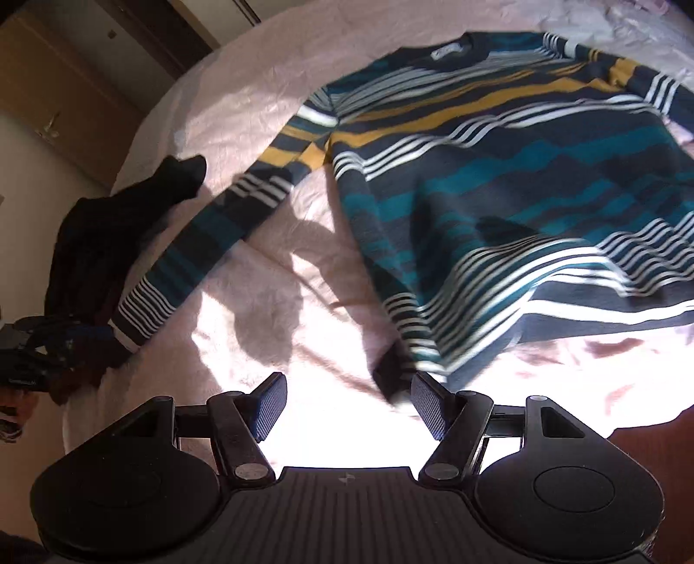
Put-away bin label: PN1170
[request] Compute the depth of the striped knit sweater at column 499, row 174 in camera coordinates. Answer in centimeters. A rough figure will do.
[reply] 24 cm or so.
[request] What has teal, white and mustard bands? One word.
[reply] Sweater
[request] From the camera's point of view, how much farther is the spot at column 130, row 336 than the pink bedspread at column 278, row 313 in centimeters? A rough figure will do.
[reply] by 6 cm
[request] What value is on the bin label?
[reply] PN1170
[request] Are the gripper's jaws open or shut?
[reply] The gripper's jaws are open.
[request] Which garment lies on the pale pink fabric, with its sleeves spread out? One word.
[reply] Sweater
